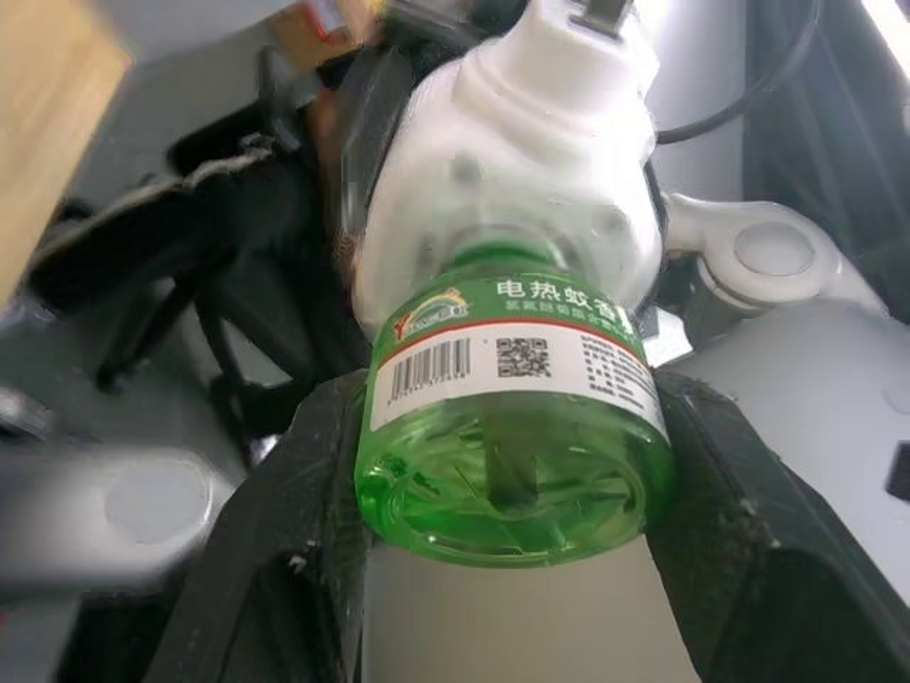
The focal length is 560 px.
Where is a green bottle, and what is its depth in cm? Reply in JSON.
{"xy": [462, 483], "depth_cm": 7.0}
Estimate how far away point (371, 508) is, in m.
0.07
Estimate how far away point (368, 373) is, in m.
0.08
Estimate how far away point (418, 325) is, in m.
0.07
